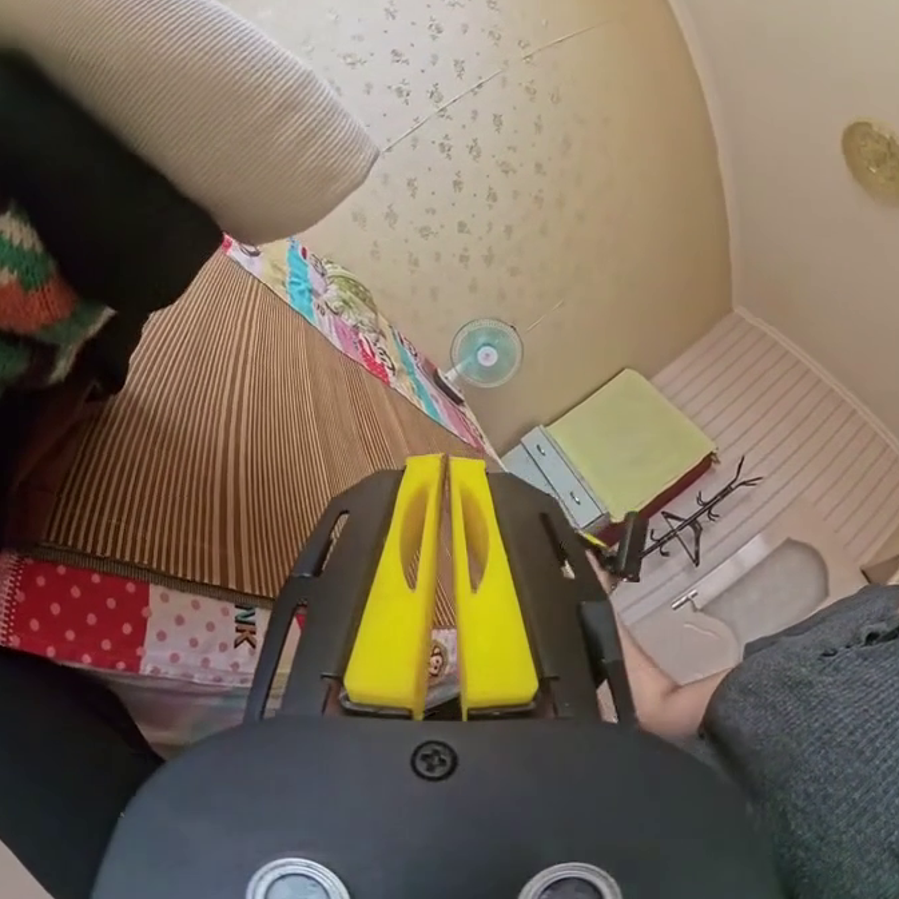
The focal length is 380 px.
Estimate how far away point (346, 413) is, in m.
1.006
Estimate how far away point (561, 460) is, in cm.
331.9
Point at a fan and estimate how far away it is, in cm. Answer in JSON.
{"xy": [484, 354], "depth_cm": 234.5}
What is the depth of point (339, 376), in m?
1.140
